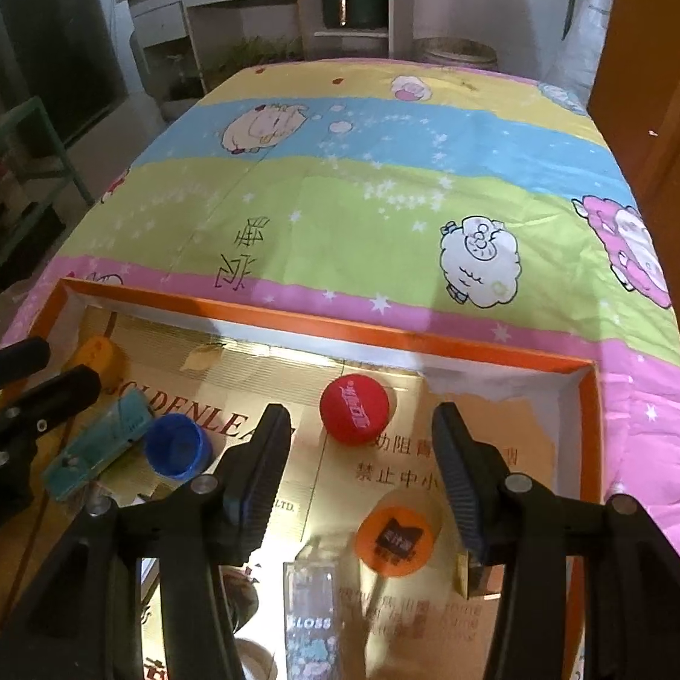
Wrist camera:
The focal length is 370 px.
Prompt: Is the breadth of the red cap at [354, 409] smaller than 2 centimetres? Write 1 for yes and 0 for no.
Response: 0

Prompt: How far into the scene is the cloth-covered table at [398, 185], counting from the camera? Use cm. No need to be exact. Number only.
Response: 25

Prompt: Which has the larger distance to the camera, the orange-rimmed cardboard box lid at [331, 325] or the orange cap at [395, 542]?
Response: orange-rimmed cardboard box lid

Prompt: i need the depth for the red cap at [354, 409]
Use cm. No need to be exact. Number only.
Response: 15

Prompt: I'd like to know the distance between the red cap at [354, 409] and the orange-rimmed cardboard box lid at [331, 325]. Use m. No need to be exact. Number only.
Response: 0.04

